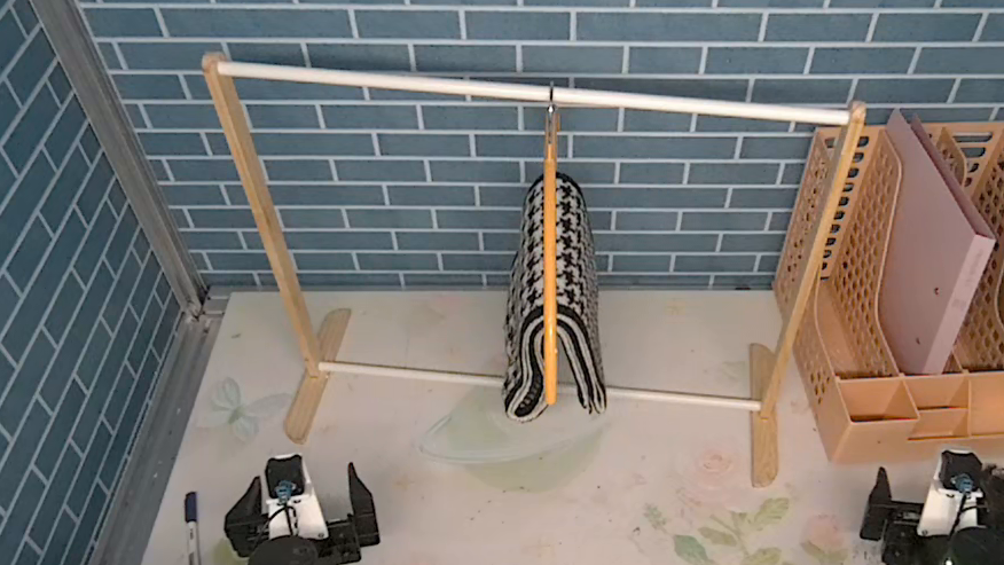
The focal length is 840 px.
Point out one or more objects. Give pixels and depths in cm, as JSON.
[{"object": "pink folder", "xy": [940, 245], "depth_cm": 89.0}]
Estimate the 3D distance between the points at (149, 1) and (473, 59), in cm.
36.0
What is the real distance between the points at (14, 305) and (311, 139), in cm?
38.6
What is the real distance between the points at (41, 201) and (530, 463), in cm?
61.9
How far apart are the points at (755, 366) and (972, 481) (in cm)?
39.9
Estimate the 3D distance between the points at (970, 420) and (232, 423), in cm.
92.1
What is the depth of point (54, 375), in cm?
93.1
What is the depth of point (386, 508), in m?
1.013
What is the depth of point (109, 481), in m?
1.064
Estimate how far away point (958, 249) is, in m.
0.889
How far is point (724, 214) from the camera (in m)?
1.165
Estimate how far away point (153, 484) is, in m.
1.060
